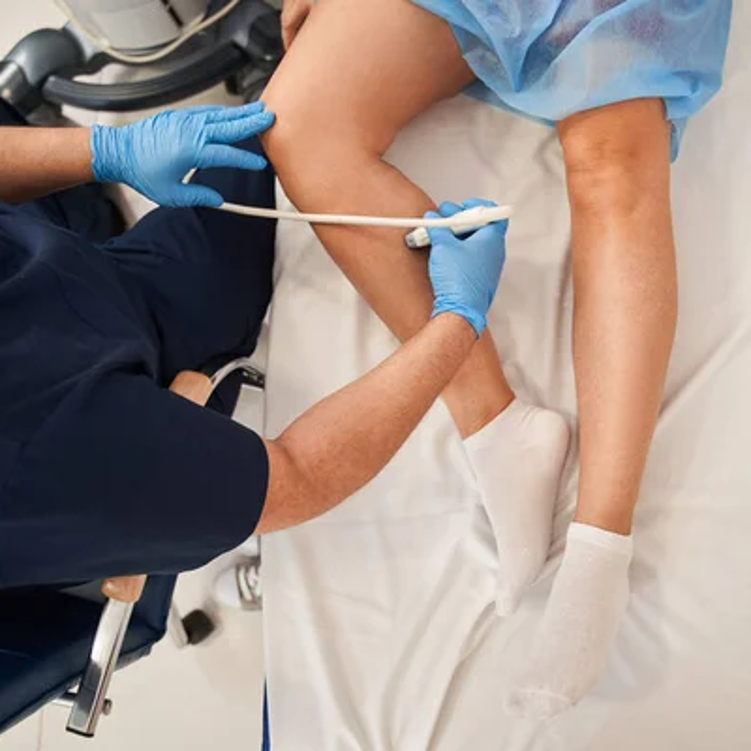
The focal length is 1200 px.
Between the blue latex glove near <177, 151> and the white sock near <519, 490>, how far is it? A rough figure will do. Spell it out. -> Forty-six centimetres.
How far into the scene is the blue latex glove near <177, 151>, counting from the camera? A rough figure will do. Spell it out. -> One hundred sixteen centimetres.
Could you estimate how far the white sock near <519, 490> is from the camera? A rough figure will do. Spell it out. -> One hundred fifteen centimetres.
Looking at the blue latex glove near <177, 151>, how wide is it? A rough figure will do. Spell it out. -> Nine centimetres.
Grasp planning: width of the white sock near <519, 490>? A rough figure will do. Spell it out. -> Seven centimetres.
